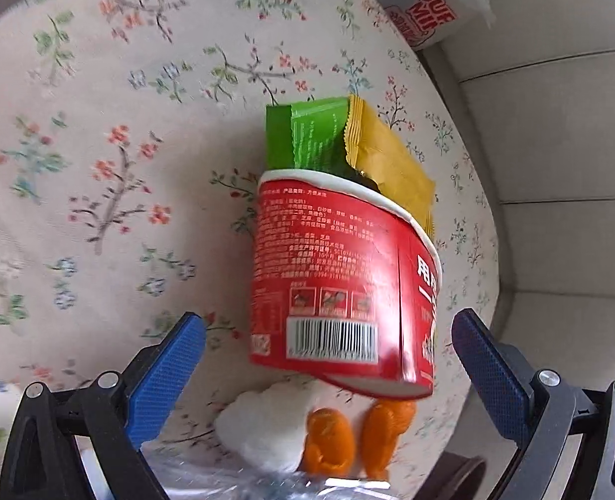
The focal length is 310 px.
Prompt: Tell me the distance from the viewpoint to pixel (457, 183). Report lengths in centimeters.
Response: 30.0cm

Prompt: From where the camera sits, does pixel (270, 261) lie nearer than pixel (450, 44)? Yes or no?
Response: yes

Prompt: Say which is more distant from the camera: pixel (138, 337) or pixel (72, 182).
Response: pixel (138, 337)

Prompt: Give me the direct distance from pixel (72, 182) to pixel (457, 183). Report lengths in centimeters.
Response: 33.5cm

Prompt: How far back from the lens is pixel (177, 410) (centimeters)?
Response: 14.3cm

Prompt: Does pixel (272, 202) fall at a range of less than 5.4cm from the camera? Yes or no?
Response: no

